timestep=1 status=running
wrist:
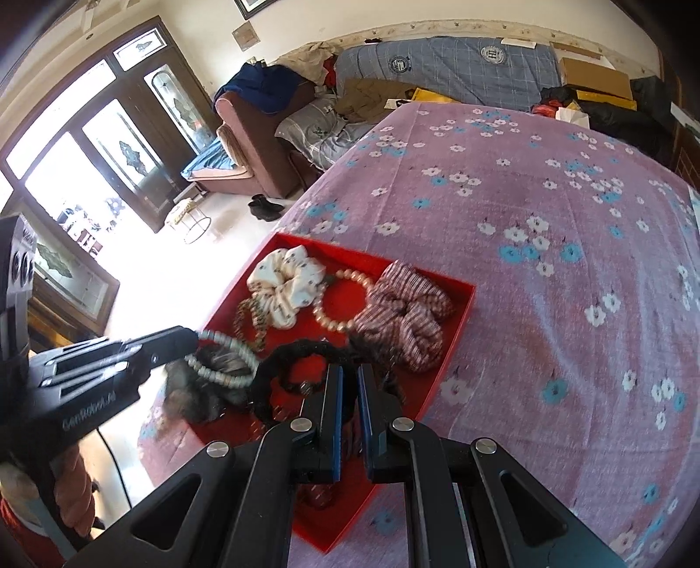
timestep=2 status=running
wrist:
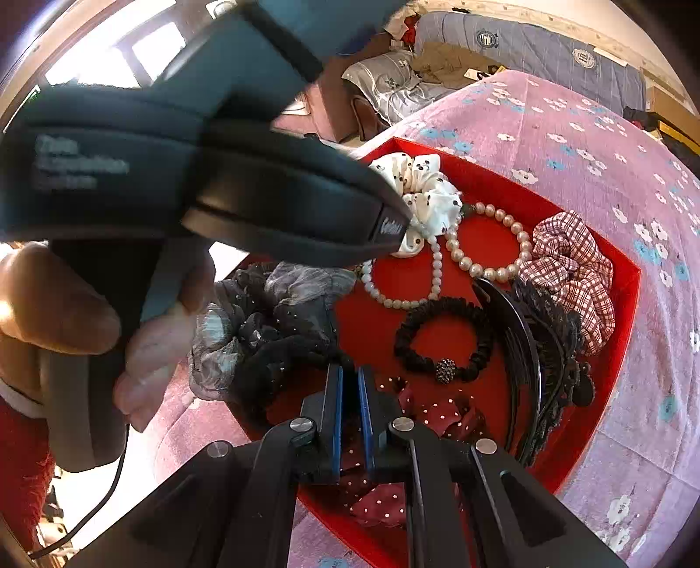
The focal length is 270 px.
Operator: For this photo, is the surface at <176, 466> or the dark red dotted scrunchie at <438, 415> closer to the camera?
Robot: the dark red dotted scrunchie at <438, 415>
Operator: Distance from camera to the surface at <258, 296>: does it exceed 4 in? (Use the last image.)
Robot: yep
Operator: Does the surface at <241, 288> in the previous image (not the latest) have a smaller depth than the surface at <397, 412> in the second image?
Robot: nope
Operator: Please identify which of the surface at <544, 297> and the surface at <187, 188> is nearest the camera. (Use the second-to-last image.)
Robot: the surface at <544, 297>
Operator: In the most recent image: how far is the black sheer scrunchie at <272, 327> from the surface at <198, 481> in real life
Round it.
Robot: 4 in
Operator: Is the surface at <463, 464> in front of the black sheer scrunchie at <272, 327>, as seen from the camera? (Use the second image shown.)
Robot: yep
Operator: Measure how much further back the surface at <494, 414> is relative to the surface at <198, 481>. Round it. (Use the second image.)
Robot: 3 in
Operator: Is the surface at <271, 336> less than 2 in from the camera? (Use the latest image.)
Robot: nope
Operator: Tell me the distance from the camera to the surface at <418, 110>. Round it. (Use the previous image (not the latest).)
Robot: 19 in
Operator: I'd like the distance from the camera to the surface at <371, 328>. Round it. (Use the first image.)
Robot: 8 in
